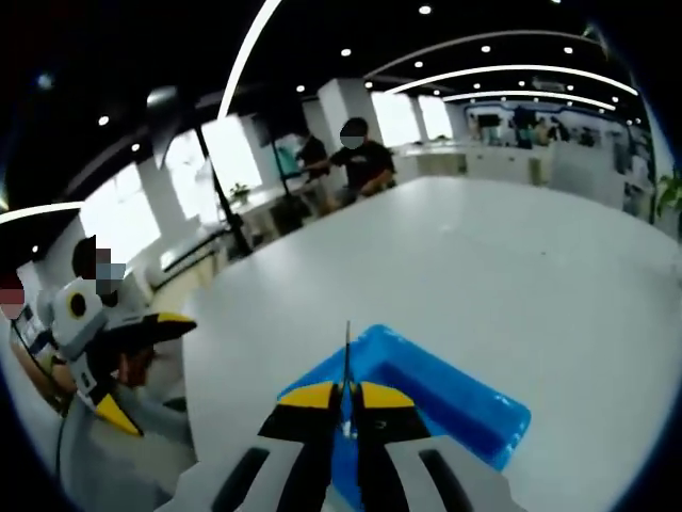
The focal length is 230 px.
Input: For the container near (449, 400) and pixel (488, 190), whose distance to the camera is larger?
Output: pixel (488, 190)
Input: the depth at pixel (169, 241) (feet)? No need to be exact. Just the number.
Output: 10
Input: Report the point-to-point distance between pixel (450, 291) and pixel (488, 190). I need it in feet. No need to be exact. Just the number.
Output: 2
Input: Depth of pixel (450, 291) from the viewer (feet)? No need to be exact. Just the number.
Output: 1
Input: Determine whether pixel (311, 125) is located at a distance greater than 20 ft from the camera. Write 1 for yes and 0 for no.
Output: 0
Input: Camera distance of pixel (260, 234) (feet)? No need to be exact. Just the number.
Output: 9
